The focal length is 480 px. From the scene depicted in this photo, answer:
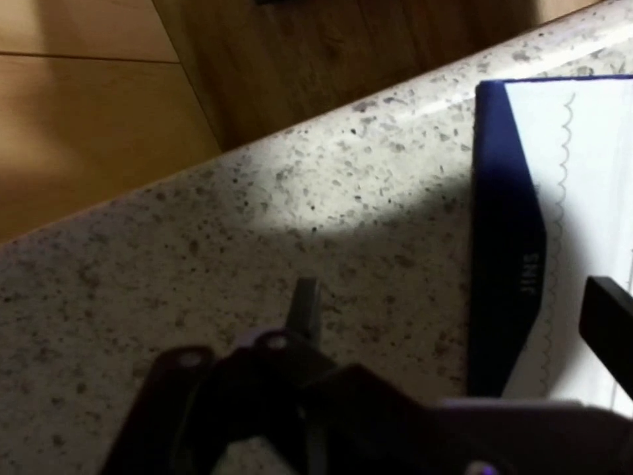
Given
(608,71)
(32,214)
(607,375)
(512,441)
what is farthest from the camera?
(32,214)

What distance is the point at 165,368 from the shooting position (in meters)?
0.107

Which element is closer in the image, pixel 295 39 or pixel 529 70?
pixel 529 70

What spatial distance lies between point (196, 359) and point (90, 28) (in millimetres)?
866

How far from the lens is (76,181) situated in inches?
27.12

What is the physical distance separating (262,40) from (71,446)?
936 mm

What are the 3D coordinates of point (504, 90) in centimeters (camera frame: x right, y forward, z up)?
(7.7, 19.2, 6.0)

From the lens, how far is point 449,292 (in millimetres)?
225

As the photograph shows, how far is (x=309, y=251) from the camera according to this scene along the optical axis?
231 mm

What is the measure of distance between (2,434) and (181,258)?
16.2 centimetres

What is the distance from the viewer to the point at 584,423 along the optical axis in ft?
0.284

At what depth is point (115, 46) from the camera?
2.841 feet

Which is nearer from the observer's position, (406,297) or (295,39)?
(406,297)

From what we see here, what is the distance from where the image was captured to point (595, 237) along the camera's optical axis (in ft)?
0.672

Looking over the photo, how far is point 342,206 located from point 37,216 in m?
0.523

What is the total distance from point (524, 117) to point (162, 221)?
17.0cm

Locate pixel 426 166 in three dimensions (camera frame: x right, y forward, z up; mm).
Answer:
(48, 208, 31)

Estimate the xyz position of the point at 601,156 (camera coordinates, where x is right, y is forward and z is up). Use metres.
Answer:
(0.119, 0.193, 0.034)

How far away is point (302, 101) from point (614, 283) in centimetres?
98.0

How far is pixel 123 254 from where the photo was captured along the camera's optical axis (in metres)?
0.245

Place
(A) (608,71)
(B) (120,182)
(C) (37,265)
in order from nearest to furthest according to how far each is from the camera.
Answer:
1. (A) (608,71)
2. (C) (37,265)
3. (B) (120,182)

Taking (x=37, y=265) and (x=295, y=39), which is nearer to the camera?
(x=37, y=265)

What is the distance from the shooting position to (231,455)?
0.275m
